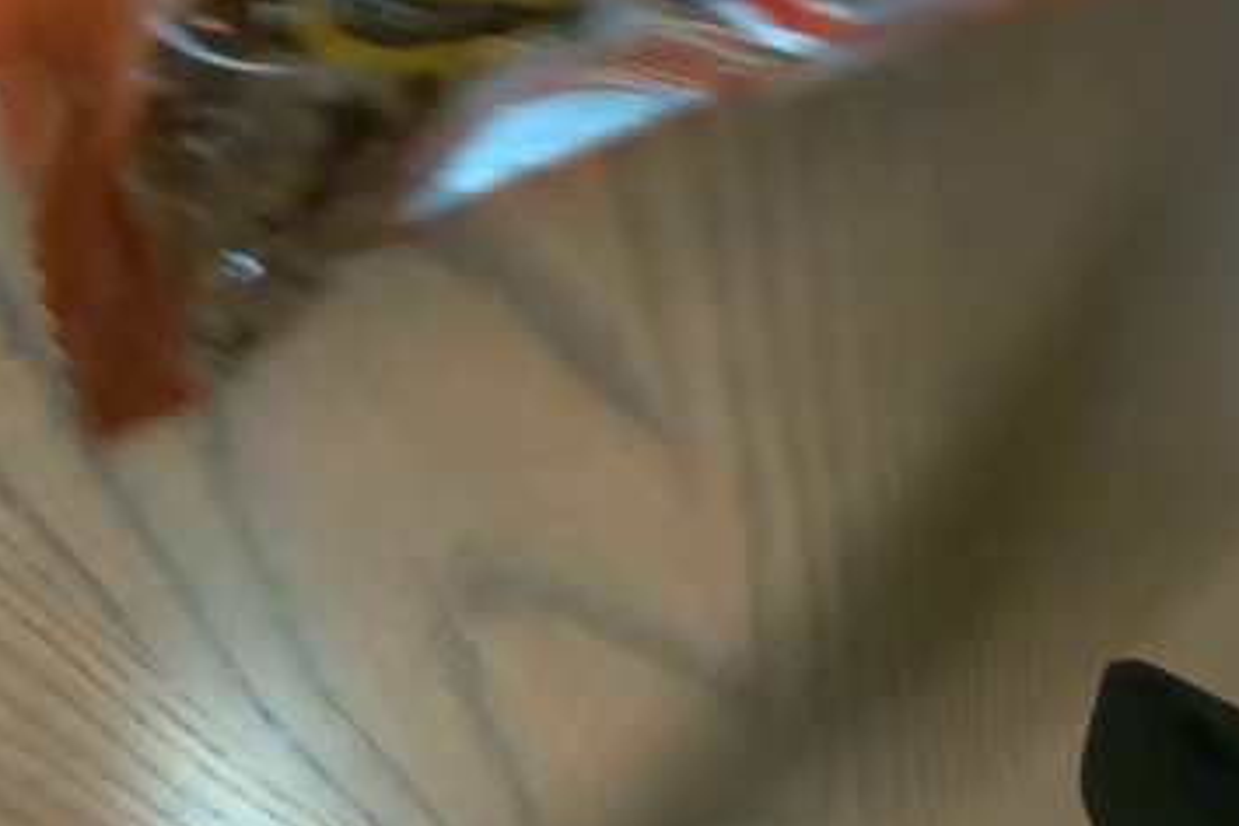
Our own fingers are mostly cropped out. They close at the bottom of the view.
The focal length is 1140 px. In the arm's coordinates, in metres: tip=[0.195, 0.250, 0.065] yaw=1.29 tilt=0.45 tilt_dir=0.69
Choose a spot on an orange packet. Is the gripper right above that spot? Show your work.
Orange packet: pixel (530, 29)
Going straight down, the gripper lands at: (268, 284)
Gap right in the image ≈ 0.025 m
Gap up in the image ≈ 0.043 m
Image right, in the arm's axes = (cos(yaw), sin(yaw)) = (cos(1.29), sin(1.29)) = (0.277, 0.961)
Image up, in the arm's axes = (-sin(yaw), cos(yaw)) = (-0.961, 0.277)
Move = gap right * image right + gap up * image up = 0.025 * (0.277, 0.961) + 0.043 * (-0.961, 0.277) = (-0.034, 0.036) m
Target = tip + move = (0.195, 0.250) + (-0.034, 0.036) = (0.161, 0.286) m
Length of the move = sqrt((-0.034)^2 + 0.036^2) = 0.050 m
Lined up (within 0.02 m)? 0.050 >= 0.02, so no
